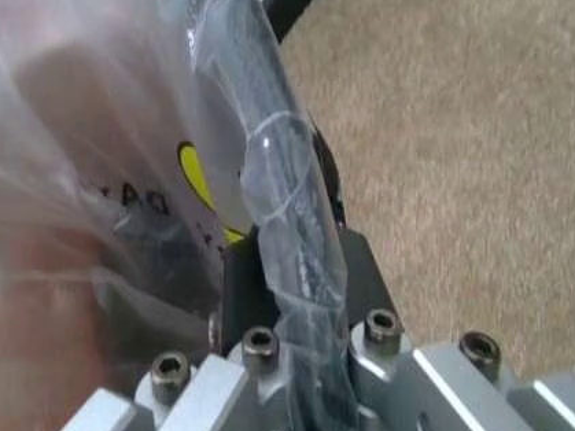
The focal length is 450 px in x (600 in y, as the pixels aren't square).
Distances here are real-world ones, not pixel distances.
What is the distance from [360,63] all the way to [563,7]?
16.7 centimetres

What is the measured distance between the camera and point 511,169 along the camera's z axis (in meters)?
0.382

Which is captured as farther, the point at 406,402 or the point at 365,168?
the point at 365,168

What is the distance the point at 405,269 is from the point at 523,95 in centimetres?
14.3

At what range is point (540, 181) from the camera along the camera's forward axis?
372 millimetres

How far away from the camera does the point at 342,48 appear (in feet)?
1.549

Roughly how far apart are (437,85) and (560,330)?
18.0 cm

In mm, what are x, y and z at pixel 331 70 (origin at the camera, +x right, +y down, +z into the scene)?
(44, -113, 473)

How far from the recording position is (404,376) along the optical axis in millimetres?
85

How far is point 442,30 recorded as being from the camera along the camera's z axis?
429 millimetres

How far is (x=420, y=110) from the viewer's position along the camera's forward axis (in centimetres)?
42.5

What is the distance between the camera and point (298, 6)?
495 millimetres

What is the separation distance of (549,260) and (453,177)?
8.6cm

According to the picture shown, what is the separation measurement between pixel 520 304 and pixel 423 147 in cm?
12.5

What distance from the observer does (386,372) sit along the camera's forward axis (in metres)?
0.089

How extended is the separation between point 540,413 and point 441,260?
1.080 feet

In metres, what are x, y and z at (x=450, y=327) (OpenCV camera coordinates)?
(0.133, 0.069, 0.382)

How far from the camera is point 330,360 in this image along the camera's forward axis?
0.093 metres

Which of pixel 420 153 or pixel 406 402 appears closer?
pixel 406 402

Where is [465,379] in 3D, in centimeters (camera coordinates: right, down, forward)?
(2.9, 2.0, 7.7)
